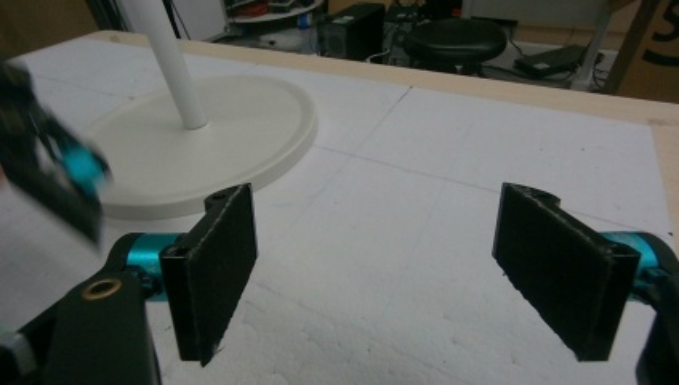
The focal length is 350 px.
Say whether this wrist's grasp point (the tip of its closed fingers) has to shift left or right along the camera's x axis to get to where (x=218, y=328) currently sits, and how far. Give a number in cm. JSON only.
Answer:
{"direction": "left", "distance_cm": 3.5}

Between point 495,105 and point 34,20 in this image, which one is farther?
point 34,20

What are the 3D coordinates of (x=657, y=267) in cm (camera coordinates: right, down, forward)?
(6.3, 1.4, 6.8)

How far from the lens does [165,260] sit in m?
0.064

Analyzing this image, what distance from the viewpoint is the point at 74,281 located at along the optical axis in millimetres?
195

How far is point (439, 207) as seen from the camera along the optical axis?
8.69 inches

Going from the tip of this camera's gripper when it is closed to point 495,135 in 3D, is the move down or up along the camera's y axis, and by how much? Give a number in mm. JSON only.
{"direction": "up", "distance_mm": 54}

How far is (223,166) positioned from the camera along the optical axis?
0.249 meters

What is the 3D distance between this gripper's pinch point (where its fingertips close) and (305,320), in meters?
0.083

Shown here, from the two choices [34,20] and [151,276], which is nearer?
[151,276]

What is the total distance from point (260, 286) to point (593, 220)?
19.5 centimetres

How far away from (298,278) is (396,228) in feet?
0.215

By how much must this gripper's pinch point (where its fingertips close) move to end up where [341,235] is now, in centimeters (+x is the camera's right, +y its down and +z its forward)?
(-0.7, 1.7, 9.7)

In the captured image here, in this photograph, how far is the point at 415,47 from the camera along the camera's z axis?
102.8 cm

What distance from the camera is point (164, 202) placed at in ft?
0.728

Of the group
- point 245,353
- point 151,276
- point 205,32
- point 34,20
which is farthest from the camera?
point 205,32

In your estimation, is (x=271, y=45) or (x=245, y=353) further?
(x=271, y=45)

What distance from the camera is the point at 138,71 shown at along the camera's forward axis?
1.444 ft

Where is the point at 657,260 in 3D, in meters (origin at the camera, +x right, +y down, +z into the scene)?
(0.063, 0.013, 0.069)

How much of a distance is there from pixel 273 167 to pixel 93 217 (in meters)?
0.130

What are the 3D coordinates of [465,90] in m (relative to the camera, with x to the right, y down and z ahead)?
(0.131, -0.106, 0.358)

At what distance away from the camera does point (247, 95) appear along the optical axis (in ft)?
1.087

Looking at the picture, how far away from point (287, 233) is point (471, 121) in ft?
0.608

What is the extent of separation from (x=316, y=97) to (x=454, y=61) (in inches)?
31.01

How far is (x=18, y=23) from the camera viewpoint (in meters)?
1.423

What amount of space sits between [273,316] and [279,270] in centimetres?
2.8

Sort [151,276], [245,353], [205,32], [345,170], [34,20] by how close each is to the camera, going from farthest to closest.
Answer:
[205,32] > [34,20] > [345,170] > [245,353] > [151,276]
